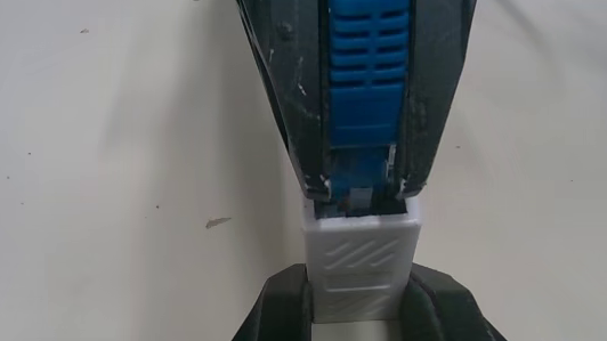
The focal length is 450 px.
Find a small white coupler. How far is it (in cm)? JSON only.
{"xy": [362, 262], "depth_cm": 8.0}
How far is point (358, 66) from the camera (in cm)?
6.1
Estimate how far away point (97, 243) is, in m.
0.120
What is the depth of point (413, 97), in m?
0.062
